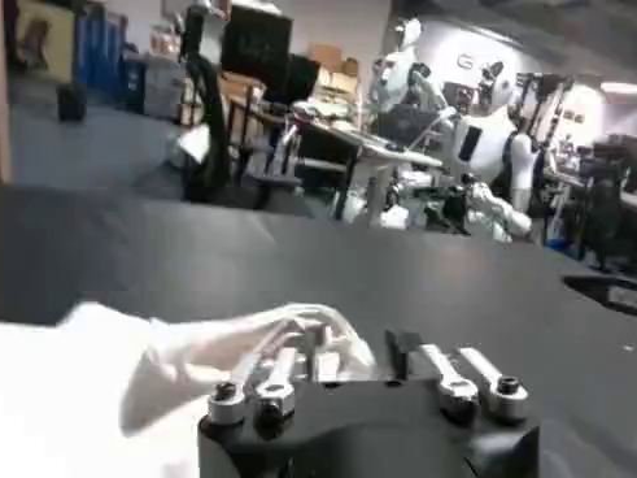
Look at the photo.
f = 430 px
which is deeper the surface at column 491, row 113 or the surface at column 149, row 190 the surface at column 149, row 190
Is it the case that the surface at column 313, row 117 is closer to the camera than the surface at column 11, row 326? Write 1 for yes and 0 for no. 0
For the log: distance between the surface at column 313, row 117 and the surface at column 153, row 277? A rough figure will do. 197 cm
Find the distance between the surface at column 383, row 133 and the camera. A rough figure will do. 203 cm
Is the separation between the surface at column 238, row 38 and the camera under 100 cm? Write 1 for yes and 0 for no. 0
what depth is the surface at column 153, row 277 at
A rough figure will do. 38 cm
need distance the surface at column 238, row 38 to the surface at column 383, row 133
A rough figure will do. 90 cm
